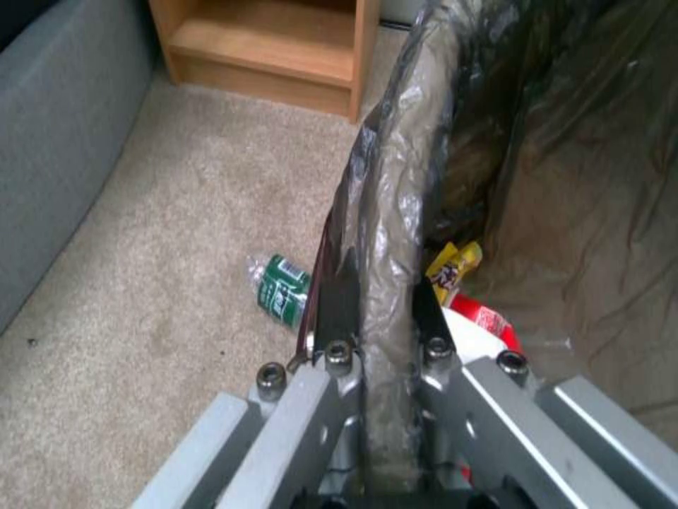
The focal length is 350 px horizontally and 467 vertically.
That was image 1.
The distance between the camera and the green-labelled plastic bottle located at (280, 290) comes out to 0.44m.
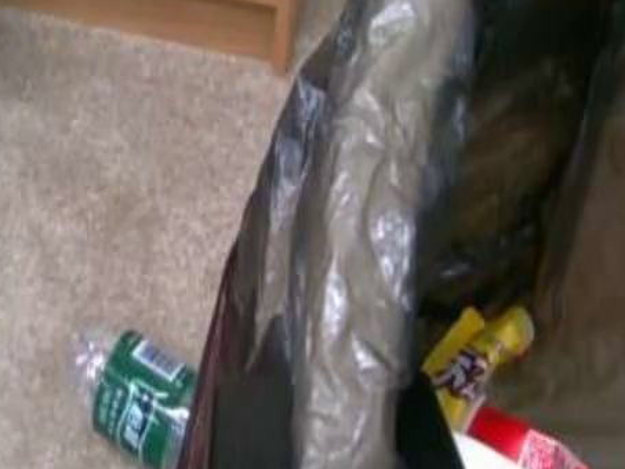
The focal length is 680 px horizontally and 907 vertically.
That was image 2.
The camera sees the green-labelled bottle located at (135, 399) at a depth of 0.43m.
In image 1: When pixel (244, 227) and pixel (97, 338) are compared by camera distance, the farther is pixel (244, 227).
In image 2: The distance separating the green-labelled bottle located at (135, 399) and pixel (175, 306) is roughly 0.10m.
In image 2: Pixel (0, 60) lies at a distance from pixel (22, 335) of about 0.27m.
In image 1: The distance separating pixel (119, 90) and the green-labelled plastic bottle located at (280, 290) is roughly 0.40m.
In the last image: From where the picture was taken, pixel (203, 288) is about 0.54m away.
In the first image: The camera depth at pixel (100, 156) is 0.55m.
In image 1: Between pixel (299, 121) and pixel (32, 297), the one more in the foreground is pixel (32, 297).
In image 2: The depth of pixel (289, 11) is 0.67m.
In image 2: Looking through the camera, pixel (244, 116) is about 0.66m away.
